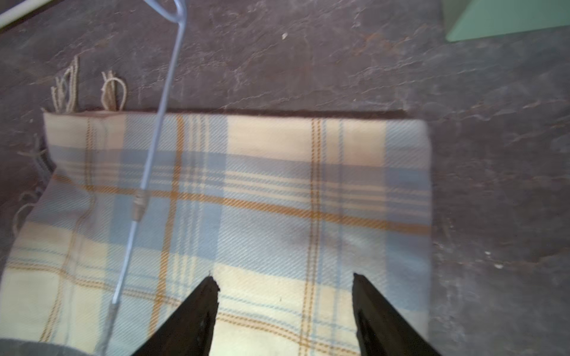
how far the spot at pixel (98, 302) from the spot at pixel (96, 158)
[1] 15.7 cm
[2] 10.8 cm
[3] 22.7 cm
1
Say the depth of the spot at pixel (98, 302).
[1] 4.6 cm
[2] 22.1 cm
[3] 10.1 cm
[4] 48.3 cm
2
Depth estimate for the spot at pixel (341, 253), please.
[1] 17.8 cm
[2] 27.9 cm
1
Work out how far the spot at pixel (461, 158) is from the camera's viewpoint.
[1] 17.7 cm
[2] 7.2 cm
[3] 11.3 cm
1
